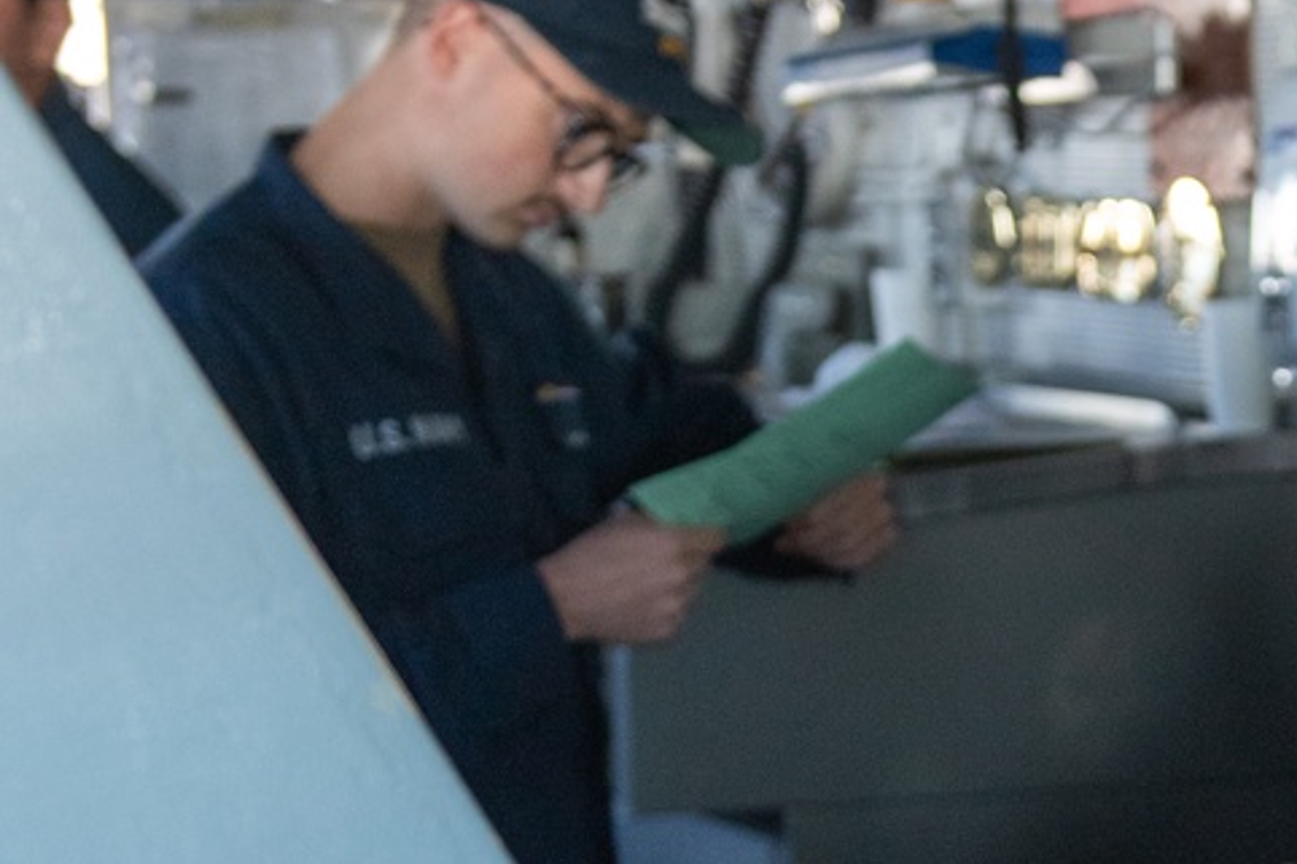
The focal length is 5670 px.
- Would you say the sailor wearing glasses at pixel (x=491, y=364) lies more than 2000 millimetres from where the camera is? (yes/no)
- yes
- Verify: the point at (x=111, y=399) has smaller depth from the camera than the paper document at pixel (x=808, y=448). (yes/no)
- yes
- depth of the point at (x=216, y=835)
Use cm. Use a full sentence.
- From the lens, the point at (x=216, y=835) is about 213.8 centimetres away.
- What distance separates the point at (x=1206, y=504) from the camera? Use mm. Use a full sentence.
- The point at (x=1206, y=504) lies at roughly 4497 millimetres from the camera.
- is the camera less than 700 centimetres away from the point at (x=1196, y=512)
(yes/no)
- yes
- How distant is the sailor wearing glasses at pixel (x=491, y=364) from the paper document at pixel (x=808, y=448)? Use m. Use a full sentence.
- Measured point to point, the paper document at pixel (x=808, y=448) and the sailor wearing glasses at pixel (x=491, y=364) are 0.226 metres apart.
